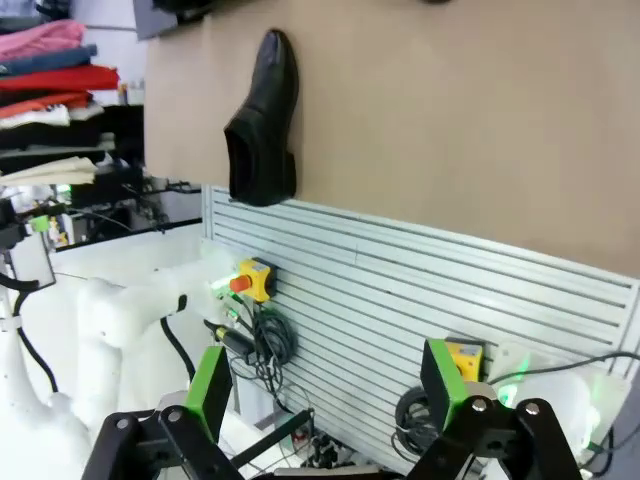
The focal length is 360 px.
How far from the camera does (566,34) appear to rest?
0.260m

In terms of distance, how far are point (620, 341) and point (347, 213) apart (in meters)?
0.520

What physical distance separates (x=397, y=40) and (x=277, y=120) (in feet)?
0.646

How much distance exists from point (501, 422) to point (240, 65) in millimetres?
640

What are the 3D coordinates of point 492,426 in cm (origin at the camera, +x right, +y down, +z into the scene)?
(5.0, 5.1, 8.7)

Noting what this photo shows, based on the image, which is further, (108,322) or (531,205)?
(108,322)

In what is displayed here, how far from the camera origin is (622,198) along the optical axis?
26.7 centimetres

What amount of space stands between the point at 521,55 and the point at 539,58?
2.0cm

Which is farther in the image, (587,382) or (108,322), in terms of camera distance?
(108,322)

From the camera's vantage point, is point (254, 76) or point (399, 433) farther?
point (399, 433)

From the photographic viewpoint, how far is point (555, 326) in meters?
0.455

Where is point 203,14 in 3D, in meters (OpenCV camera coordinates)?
(-0.234, -0.473, 0.603)

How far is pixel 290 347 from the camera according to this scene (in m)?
0.839

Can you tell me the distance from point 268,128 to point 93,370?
602mm

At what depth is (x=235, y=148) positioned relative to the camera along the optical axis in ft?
1.618

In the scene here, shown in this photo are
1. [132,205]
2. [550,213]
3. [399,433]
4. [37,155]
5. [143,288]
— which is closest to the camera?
[550,213]

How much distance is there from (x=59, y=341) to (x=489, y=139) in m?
1.179

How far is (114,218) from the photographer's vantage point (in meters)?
3.114

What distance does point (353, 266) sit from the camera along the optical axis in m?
0.689

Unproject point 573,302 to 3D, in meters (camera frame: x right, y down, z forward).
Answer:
(0.370, 0.079, 0.432)

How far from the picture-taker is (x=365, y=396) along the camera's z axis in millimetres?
743

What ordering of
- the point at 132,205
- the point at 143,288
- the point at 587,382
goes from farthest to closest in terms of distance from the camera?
the point at 132,205 > the point at 143,288 > the point at 587,382

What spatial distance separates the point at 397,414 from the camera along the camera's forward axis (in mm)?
649
